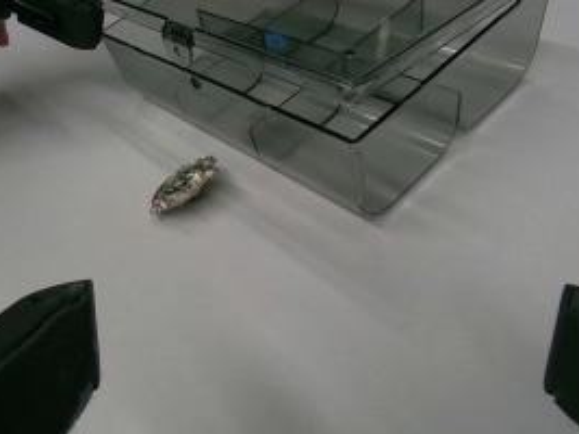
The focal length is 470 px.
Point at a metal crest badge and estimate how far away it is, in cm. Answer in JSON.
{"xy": [178, 189], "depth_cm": 21.0}
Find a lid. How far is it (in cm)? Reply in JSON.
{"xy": [315, 53], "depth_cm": 22.8}
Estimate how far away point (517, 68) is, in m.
0.20
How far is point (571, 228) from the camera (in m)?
0.17
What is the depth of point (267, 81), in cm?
26.3
